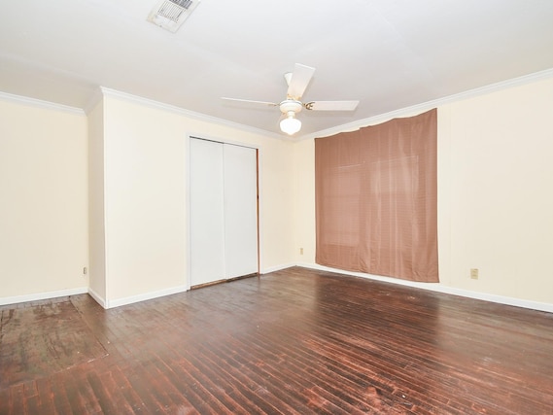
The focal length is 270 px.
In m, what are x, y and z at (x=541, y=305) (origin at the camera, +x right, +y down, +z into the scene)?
(2.97, 1.10, 2.85)

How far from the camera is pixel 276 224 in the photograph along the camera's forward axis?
524 centimetres

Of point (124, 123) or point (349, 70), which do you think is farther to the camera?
point (124, 123)

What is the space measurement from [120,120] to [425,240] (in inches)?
171

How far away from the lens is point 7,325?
2883 mm

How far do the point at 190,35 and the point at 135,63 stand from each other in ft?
2.67

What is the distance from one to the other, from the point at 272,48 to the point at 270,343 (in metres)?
2.62

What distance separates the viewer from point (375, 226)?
13.7ft

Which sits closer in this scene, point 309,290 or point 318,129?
point 309,290

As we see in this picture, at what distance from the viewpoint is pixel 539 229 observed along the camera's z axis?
286 centimetres

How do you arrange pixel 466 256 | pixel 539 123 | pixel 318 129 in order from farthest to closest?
pixel 318 129 → pixel 466 256 → pixel 539 123

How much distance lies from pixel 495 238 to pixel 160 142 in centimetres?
451

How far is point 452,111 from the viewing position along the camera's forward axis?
11.4 ft

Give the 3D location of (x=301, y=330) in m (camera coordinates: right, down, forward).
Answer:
(0.25, 1.21, 2.60)

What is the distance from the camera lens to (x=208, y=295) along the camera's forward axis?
12.3ft

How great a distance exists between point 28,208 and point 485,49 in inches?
215

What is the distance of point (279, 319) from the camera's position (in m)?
2.89

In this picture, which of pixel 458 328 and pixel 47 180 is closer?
pixel 458 328

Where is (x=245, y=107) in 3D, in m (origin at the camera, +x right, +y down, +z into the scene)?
(-0.43, -1.40, 3.75)

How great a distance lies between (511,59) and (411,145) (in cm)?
142

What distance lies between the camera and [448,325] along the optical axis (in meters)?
2.60

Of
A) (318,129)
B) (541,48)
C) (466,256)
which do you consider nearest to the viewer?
(541,48)

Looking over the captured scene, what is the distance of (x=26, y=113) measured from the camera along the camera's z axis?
357 cm
